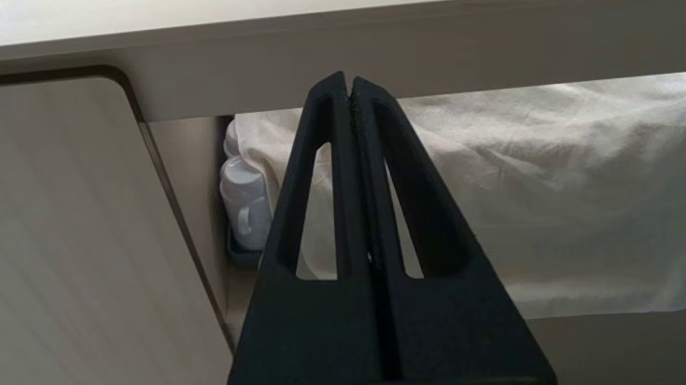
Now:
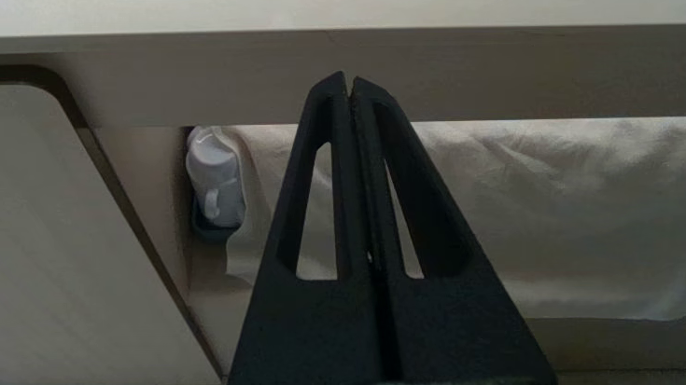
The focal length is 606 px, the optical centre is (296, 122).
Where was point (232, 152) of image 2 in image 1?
[259, 173]
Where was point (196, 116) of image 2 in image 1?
[232, 104]
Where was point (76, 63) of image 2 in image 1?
[136, 62]
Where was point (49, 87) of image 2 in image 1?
[118, 79]
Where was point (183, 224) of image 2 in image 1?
[220, 249]
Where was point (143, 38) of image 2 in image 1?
[188, 30]
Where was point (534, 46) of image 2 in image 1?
[477, 15]
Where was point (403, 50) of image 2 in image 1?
[380, 26]
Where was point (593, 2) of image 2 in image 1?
out of view
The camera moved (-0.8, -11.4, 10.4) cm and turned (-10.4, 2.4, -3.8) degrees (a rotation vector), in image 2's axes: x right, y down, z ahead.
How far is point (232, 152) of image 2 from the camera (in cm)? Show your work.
Match in image 1: (259, 173)
Lens distortion: small
Corrected for the turn = (259, 173) rotated by (10.4, -2.4, 3.8) degrees = (234, 59)
Disparity in y = 59 - 152 = -93 px
Pixels from centre = 59 - 122 = -63 px
Depth = (focal length × move down - pixels from centre × move ahead) / disparity = (606 × (-11.4) - (-63) × 10.4) / (-93) = (-6908.4 - (-655.2)) / (-93) = -6253.2 / (-93) = 67.2 cm
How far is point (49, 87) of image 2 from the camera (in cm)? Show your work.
Match in image 1: (118, 79)
Lens distortion: small
Corrected for the turn = (118, 79) rotated by (10.4, -2.4, 3.8) degrees = (91, -49)
Disparity in y = -49 - 87 = -136 px
Pixels from centre = -49 - 122 = -171 px
Depth = (focal length × move down - pixels from centre × move ahead) / disparity = (606 × (-11.4) - (-171) × 10.4) / (-136) = (-6908.4 - (-1778.4)) / (-136) = -5130 / (-136) = 37.7 cm
